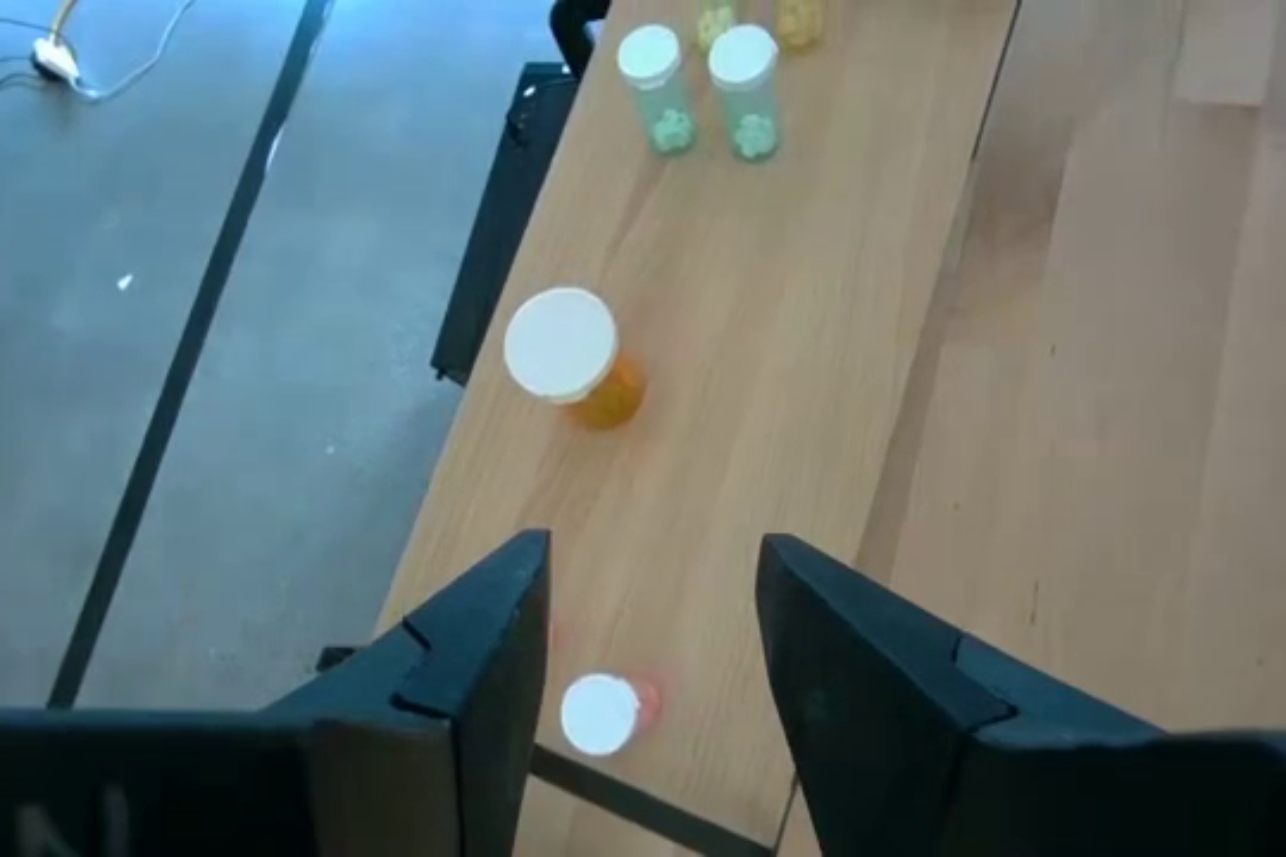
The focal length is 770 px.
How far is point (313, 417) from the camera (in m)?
1.480
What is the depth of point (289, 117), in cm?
171.6
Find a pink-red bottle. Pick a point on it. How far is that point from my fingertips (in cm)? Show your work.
Where the fingertips would meet: pixel (658, 570), depth: about 11.0 cm
Pink-red bottle: pixel (606, 710), depth: about 26.9 cm
Forward = object depth - fingertip depth = 26.9 - 11.0 = 15.9 cm
Right of the fingertips: about -0.3 cm
Down from the fingertips: about 7.7 cm
Total distance = sqrt(forward^2 + right^2 + down^2) = sqrt(15.9^2 + (-0.3)^2 + 7.7^2) = 17.7 cm
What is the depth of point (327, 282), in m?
1.561
